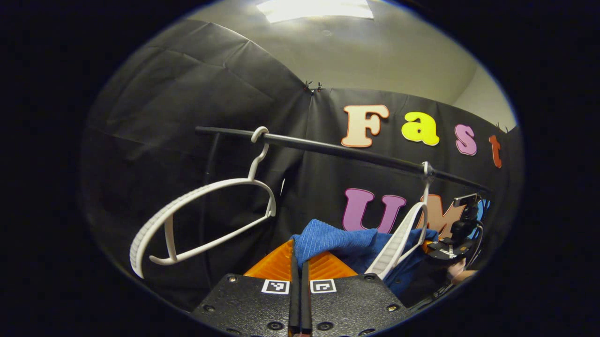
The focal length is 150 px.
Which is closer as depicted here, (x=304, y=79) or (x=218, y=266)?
(x=218, y=266)

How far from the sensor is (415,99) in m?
0.632

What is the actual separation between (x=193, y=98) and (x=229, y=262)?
2.601 feet

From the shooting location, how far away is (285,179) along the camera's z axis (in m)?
0.845

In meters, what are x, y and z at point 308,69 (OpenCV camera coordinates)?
(0.072, -0.996, 1.016)

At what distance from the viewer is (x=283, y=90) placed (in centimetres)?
73.0

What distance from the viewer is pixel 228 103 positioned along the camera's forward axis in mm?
471

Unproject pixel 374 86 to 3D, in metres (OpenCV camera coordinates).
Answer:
(0.542, -0.698, 0.827)

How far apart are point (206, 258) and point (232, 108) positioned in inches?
21.90

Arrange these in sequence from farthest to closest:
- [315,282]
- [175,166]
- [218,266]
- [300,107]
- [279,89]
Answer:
[300,107] > [279,89] > [218,266] > [175,166] > [315,282]

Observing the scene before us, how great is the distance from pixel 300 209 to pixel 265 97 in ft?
2.279

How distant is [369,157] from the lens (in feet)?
0.675

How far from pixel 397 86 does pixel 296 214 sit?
120.9cm

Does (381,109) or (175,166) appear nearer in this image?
(175,166)

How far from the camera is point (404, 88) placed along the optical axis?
0.709m

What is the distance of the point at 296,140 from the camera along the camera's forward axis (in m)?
0.213

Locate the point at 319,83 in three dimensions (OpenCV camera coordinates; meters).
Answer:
(0.166, -0.824, 1.035)

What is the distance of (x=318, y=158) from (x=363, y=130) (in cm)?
31.6

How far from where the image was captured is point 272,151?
2.449 feet

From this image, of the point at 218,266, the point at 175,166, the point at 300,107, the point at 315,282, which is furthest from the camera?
the point at 300,107

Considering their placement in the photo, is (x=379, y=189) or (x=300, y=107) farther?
(x=300, y=107)

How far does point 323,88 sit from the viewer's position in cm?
99.9

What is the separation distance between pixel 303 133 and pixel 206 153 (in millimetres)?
626
